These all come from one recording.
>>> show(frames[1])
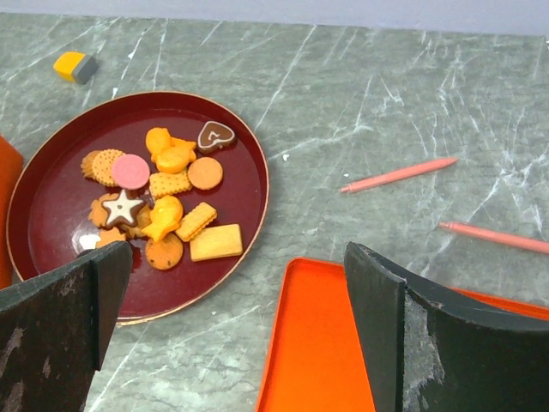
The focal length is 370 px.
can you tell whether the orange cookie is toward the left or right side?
Left
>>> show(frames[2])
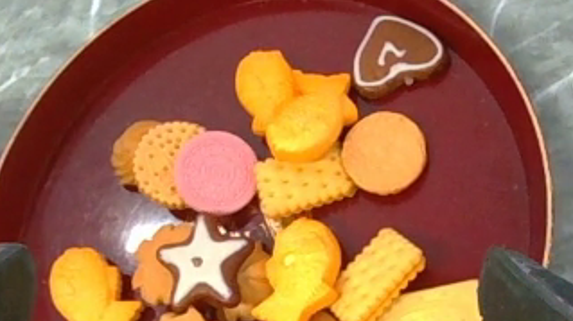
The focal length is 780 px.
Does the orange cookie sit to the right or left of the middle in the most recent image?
Right
